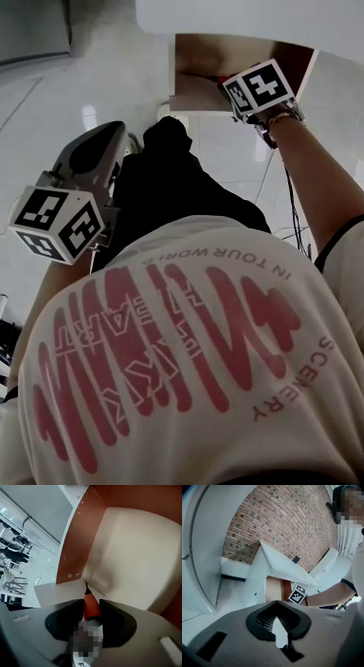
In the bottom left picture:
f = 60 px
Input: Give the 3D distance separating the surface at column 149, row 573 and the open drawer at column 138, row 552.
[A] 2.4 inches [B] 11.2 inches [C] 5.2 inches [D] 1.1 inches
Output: [A]
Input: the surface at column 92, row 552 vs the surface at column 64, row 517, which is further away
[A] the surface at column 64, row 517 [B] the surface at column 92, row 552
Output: [A]
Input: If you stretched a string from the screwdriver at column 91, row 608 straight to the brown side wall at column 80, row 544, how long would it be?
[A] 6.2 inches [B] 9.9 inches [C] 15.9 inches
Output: [A]
